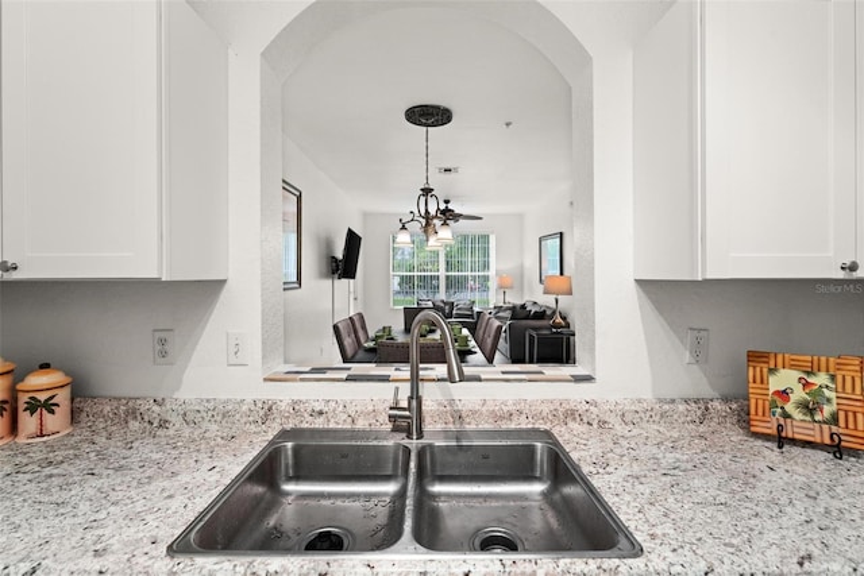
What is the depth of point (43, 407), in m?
1.312
